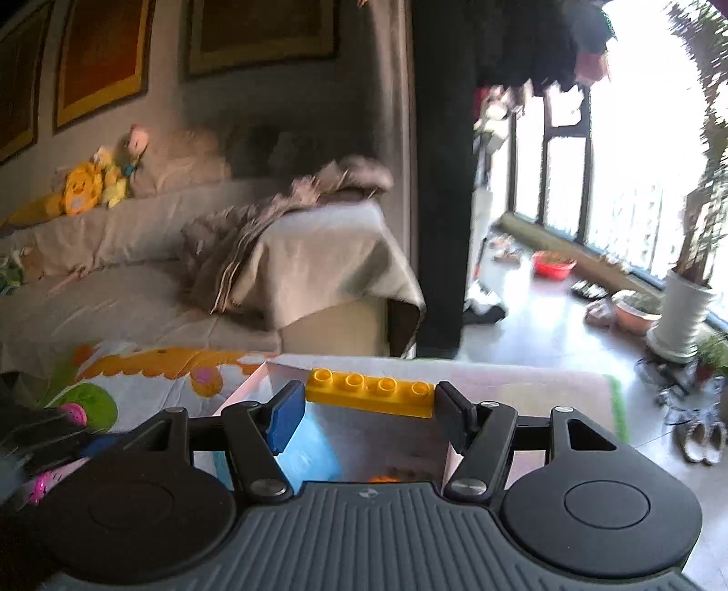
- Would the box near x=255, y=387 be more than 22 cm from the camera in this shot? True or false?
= true
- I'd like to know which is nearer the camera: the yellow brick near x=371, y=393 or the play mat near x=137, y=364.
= yellow brick
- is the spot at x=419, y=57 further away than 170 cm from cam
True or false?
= false
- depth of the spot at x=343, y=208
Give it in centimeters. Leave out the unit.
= 74.7
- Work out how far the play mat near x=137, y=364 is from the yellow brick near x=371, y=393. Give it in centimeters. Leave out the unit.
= 45.1
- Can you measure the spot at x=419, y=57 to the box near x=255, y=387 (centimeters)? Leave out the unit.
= 100.8
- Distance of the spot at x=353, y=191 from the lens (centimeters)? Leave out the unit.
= 82.0
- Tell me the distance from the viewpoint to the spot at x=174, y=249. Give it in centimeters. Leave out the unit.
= 114.5
